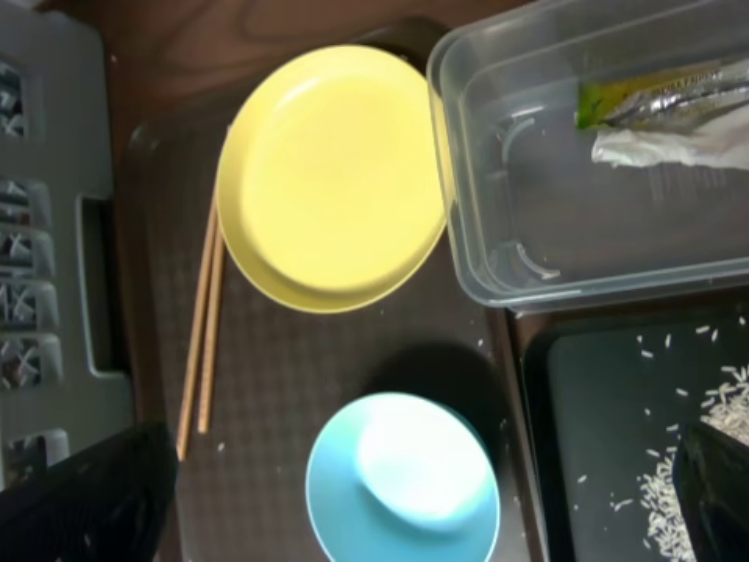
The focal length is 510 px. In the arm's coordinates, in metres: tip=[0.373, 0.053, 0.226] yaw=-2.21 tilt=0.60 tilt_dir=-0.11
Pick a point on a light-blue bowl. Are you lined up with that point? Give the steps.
Light-blue bowl: pixel (400, 476)
Spot straight below the gripper: (543, 365)
Gap right in the picture ~ -0.094 m
Gap up in the picture ~ -0.078 m
Picture right, in the arm's axes = (cos(yaw), sin(yaw)) = (cos(-2.21), sin(-2.21)) = (-0.597, -0.803)
Picture up, in the arm's axes = (-sin(yaw), cos(yaw)) = (0.803, -0.597)
Move = gap right * picture right + gap up * picture up = -0.094 * (-0.597, -0.803) + (-0.078) * (0.803, -0.597) = (-0.007, 0.122) m
Target = tip + move = (0.373, 0.053) + (-0.007, 0.122) = (0.366, 0.175) m
Length of the move = sqrt((-0.007)**2 + 0.122**2) = 0.122 m
Lined up (within 0.02 m)? 0.122 >= 0.02, so no
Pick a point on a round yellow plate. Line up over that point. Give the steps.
Round yellow plate: pixel (326, 184)
Spot straight below the gripper: (543, 365)
Gap right in the picture ~ -0.152 m
Gap up in the picture ~ 0.125 m
Picture right, in the arm's axes = (cos(yaw), sin(yaw)) = (cos(-2.21), sin(-2.21)) = (-0.597, -0.803)
Picture up, in the arm's axes = (-sin(yaw), cos(yaw)) = (0.803, -0.597)
Move = gap right * picture right + gap up * picture up = -0.152 * (-0.597, -0.803) + 0.125 * (0.803, -0.597) = (0.191, 0.047) m
Target = tip + move = (0.373, 0.053) + (0.191, 0.047) = (0.564, 0.100) m
Length of the move = sqrt(0.191**2 + 0.047**2) = 0.197 m
Lined up to begin with (within 0.02 m)? 0.197 >= 0.02, so no
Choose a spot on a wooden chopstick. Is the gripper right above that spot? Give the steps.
Wooden chopstick: pixel (212, 217)
Spot straight below the gripper: (543, 365)
Gap right in the picture ~ -0.250 m
Gap up in the picture ~ 0.105 m
Picture right, in the arm's axes = (cos(yaw), sin(yaw)) = (cos(-2.21), sin(-2.21)) = (-0.597, -0.803)
Picture up, in the arm's axes = (-sin(yaw), cos(yaw)) = (0.803, -0.597)
Move = gap right * picture right + gap up * picture up = -0.250 * (-0.597, -0.803) + 0.105 * (0.803, -0.597) = (0.234, 0.138) m
Target = tip + move = (0.373, 0.053) + (0.234, 0.138) = (0.607, 0.191) m
Length of the move = sqrt(0.234**2 + 0.138**2) = 0.272 m
Lined up (within 0.02 m)? 0.272 >= 0.02, so no
